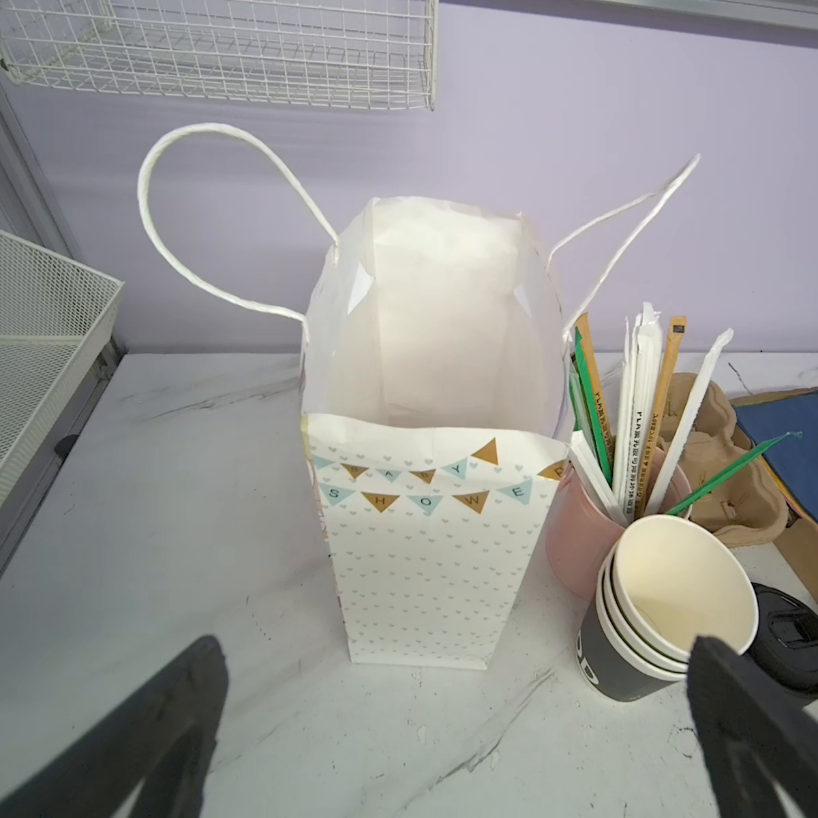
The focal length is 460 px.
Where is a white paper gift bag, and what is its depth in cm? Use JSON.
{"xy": [436, 328], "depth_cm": 40.0}
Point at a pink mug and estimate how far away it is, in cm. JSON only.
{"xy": [581, 535], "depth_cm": 38.2}
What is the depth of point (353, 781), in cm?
31.9
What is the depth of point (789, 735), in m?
0.070
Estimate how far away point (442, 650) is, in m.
0.343
